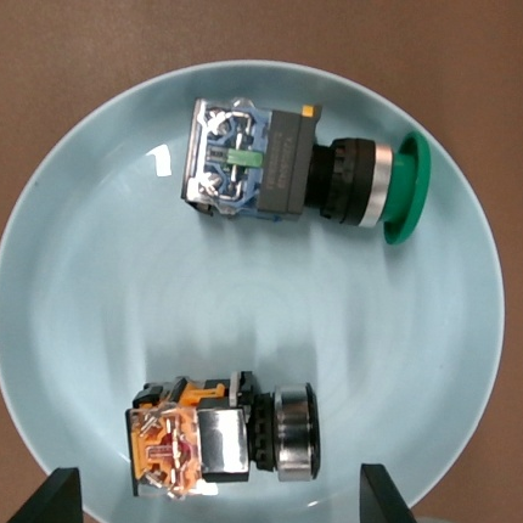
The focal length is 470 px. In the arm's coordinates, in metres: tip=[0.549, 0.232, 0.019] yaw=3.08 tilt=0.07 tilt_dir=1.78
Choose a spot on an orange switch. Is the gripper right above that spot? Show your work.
Orange switch: at (213, 438)
Where the gripper would land: (223, 475)
Offset right in the picture ≈ -0.003 m
Offset up in the picture ≈ 0.017 m
Picture right, in the arm's axes = (cos(yaw), sin(yaw)) = (cos(3.08), sin(3.08)) = (-0.998, 0.062)
Picture up, in the arm's axes = (-sin(yaw), cos(yaw)) = (-0.062, -0.998)
Move = offset right * picture right + offset up * picture up = -0.003 * (-0.998, 0.062) + 0.017 * (-0.062, -0.998) = (0.002, -0.017) m
New position = tip + move = (0.549, 0.232) + (0.002, -0.017) = (0.551, 0.215) m
Length of the move = sqrt(0.002^2 + (-0.017)^2) = 0.017 m
Lined up (within 0.02 m)? 0.017 < 0.02, so yes
